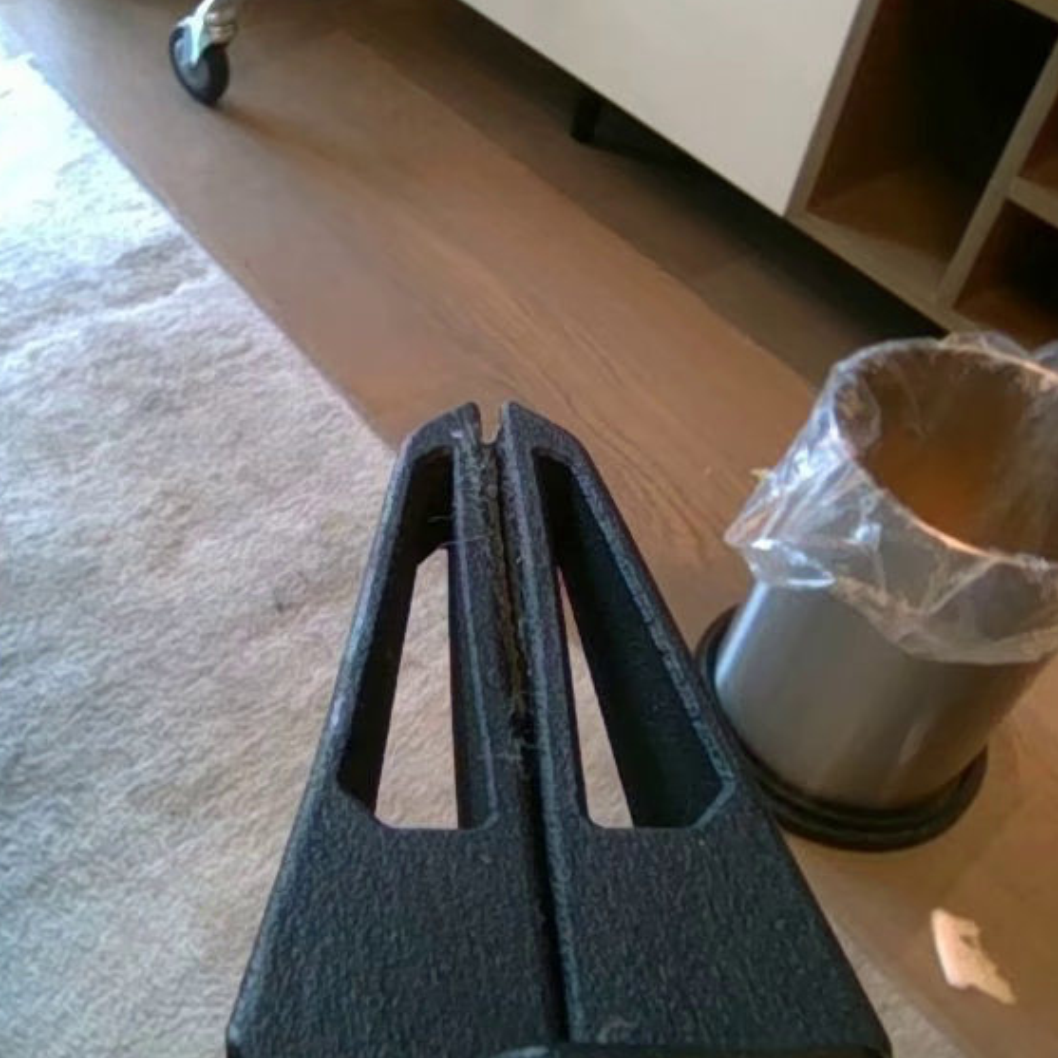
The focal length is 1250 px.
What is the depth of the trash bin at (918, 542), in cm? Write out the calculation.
Real size ≈ 18.1 cm
Opposite edges: (795, 441), (1053, 653)
Apparent size = sqrt((1053 - 795)^2 + (653 - 441)^2) = 334 px
Depth = focal length * real size / apparent size = 1250 * 18.1 / 334 = 67.7 cm
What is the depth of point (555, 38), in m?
1.441
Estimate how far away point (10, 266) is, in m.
1.287
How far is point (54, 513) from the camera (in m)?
1.060
